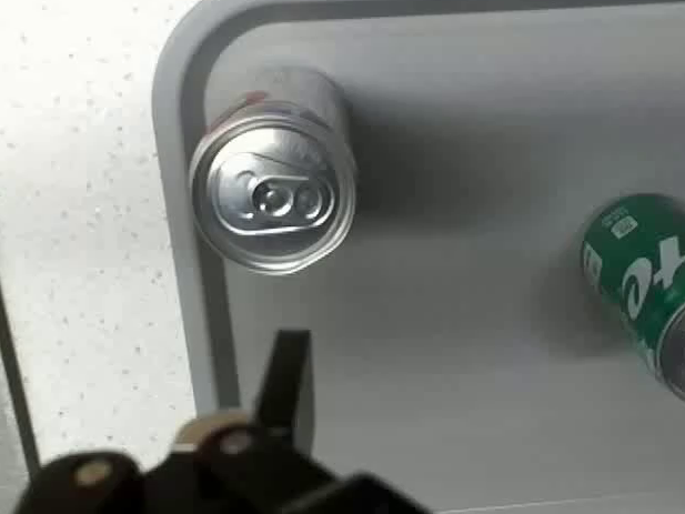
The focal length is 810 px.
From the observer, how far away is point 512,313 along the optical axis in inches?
15.88

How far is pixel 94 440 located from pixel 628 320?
27.3 cm

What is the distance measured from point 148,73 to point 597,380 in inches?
10.59

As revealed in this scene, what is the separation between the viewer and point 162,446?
16.82 inches

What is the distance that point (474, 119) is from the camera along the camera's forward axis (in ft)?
1.205

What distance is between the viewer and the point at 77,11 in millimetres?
347

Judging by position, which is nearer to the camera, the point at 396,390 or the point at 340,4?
the point at 340,4

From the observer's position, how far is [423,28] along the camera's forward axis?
1.154 ft

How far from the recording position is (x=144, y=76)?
0.357 meters

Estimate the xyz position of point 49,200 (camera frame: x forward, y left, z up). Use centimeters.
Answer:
(37.6, 13.3, 2.6)

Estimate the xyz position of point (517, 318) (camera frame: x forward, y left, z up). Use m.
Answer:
(0.404, -0.088, -0.031)

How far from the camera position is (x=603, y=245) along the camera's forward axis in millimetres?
359

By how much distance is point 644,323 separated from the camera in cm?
30.9

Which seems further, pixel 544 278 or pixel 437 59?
pixel 544 278

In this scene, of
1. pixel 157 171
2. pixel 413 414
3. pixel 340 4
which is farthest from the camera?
pixel 413 414

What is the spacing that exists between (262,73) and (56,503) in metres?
0.276

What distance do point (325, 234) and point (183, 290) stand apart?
0.416ft

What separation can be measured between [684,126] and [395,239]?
0.473 ft

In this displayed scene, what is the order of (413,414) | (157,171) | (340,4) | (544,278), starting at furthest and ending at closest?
(413,414)
(544,278)
(157,171)
(340,4)

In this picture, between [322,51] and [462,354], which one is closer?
[322,51]

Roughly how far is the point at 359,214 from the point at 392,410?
10.9 cm

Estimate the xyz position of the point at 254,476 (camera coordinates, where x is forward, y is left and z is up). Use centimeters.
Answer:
(10.5, 1.1, -2.9)

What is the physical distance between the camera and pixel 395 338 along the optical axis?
405mm
